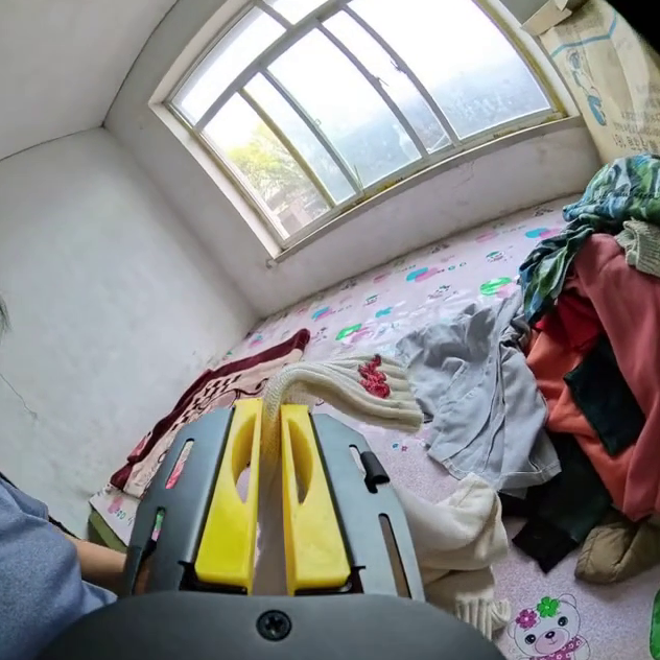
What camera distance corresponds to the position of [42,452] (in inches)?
52.19

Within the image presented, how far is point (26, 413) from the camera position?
1.325 metres

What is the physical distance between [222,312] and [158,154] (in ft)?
6.833

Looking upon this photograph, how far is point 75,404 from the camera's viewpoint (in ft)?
5.479

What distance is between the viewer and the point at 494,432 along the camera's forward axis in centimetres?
65.1

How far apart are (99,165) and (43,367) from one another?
2.374 meters

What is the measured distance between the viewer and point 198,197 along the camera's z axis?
2.969m

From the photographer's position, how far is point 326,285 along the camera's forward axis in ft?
10.056

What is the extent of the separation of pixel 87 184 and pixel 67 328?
1.670 metres

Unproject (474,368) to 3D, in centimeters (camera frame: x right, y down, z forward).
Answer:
(48.1, 10.4, 92.1)

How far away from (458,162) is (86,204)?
132.47 inches

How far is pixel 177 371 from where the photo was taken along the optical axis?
2520mm

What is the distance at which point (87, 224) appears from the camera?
2160mm

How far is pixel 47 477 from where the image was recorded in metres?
1.287

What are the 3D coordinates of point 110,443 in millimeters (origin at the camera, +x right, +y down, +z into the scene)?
(-1780, 861, 1796)

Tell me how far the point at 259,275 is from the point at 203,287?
649mm

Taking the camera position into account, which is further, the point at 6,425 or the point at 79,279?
the point at 79,279

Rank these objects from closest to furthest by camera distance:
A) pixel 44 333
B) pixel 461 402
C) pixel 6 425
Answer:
pixel 461 402
pixel 6 425
pixel 44 333

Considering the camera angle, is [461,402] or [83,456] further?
[83,456]

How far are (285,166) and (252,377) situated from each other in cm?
221.9

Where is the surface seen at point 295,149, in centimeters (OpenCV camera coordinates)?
(-26.0, -179.9, 268.3)

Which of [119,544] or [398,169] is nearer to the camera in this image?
[119,544]

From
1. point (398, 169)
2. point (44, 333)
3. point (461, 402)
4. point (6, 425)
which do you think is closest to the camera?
point (461, 402)
